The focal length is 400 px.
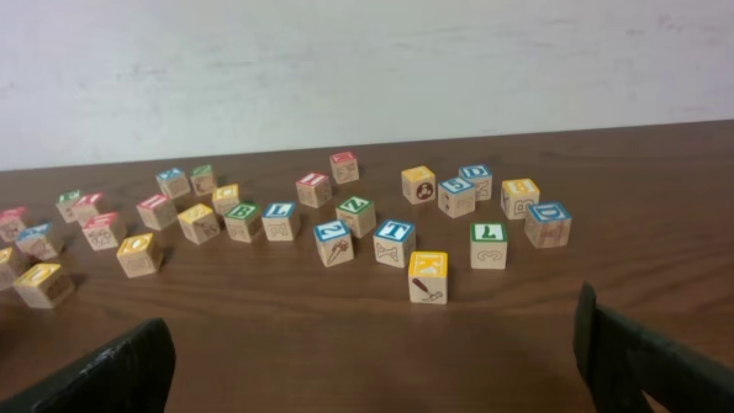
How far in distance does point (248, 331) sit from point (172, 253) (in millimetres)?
164

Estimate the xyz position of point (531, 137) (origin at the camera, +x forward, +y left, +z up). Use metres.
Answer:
(0.574, -0.235, 0.099)

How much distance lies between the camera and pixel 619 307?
0.988 ft

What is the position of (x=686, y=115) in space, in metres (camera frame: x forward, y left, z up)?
(0.554, -0.446, 0.127)

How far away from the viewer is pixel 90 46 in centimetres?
58.2

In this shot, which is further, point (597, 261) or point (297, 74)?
point (297, 74)

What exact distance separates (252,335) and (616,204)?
37.8 cm

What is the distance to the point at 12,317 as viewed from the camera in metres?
0.37

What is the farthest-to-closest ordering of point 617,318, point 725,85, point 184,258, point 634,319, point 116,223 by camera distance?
1. point 725,85
2. point 116,223
3. point 184,258
4. point 634,319
5. point 617,318

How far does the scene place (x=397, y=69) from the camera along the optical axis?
559 mm

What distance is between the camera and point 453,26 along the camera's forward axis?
523mm

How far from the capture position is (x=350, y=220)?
0.41 m

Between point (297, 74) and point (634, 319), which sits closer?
point (634, 319)

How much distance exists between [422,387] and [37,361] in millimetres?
310

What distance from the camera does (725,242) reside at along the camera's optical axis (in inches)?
13.67

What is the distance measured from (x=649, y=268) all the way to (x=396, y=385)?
0.766 ft

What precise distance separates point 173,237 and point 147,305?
109 millimetres

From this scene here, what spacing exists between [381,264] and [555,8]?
398 millimetres

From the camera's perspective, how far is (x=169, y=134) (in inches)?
25.53

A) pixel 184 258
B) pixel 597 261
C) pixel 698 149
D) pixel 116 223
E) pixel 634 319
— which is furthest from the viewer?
pixel 698 149

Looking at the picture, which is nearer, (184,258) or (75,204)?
(184,258)

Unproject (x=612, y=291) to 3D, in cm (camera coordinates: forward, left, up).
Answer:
(31.5, -19.4, -6.7)

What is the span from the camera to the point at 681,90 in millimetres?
537
